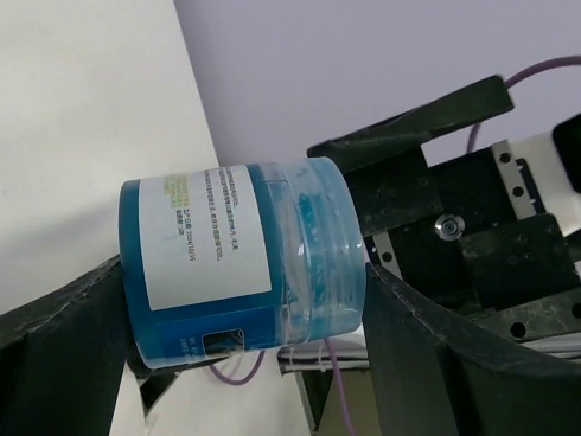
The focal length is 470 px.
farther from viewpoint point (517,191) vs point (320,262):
point (517,191)
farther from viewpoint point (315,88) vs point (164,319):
point (315,88)
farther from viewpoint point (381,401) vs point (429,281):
point (429,281)
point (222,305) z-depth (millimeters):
132
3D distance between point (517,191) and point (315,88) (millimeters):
498
